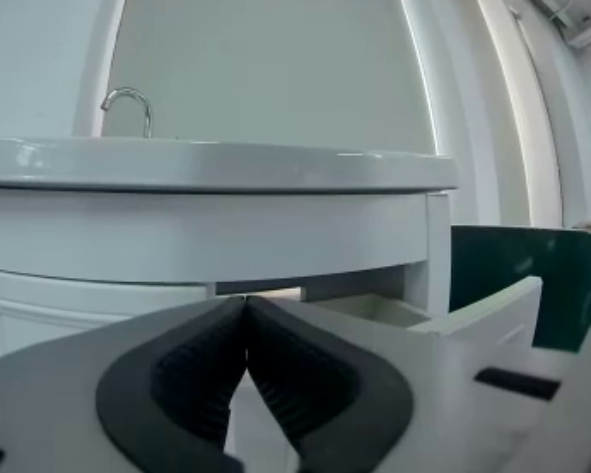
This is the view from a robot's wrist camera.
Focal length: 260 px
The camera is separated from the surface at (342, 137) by 40 inches.
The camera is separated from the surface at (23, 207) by 7 inches.
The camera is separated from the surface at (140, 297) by 9 inches.
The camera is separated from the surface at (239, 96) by 34 inches.
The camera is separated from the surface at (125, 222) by 9 inches.
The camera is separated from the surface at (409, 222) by 14 inches.
